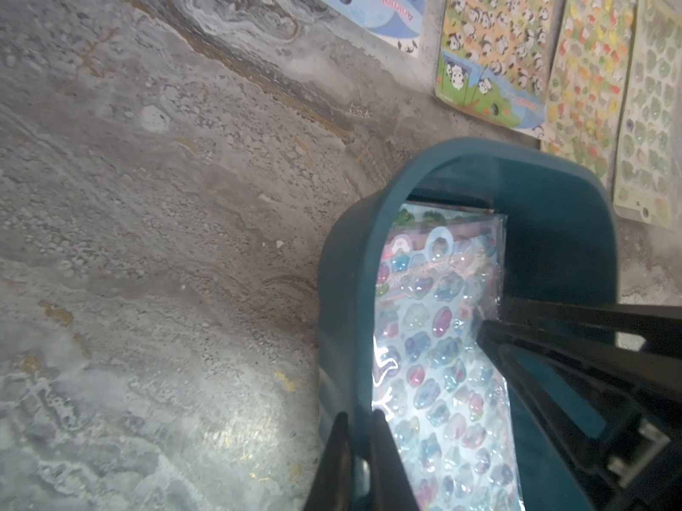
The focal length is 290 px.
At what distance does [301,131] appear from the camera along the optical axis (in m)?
0.15

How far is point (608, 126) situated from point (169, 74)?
1.066ft

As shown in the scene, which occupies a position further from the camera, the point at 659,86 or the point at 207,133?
the point at 659,86

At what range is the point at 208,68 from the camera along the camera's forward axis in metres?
0.13

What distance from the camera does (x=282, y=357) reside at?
0.484 feet

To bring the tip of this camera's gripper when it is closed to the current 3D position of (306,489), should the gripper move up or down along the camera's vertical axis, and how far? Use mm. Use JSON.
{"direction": "down", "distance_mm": 66}

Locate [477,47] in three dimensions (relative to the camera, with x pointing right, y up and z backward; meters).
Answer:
(0.089, 0.126, -0.182)

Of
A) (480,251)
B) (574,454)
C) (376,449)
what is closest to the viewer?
(376,449)

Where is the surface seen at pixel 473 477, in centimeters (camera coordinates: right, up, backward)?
(7.3, -11.4, -15.0)

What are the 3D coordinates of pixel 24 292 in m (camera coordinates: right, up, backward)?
(-0.117, -0.013, -0.115)

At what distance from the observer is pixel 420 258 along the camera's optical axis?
13.5cm

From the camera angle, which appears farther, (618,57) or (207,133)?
(618,57)

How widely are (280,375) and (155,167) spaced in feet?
0.35

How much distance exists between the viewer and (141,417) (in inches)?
5.05

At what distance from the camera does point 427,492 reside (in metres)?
0.14

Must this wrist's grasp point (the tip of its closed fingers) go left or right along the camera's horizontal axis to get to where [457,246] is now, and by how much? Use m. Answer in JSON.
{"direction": "right", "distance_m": 0.053}

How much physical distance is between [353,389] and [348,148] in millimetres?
118

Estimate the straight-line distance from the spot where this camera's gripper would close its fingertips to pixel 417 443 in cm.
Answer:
6.4

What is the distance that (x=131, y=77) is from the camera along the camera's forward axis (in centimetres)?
12.3

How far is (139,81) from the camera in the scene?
0.408ft

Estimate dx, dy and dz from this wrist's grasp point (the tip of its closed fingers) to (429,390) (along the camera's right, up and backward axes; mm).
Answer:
(38, -11, -45)

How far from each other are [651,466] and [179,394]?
0.18m

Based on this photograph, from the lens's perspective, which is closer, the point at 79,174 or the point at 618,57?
the point at 79,174

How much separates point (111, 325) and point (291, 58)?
13.8 centimetres

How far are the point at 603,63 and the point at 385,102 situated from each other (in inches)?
8.58

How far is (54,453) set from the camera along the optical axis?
0.390 ft

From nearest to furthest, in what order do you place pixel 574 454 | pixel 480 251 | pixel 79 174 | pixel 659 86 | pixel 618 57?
pixel 574 454, pixel 79 174, pixel 480 251, pixel 618 57, pixel 659 86
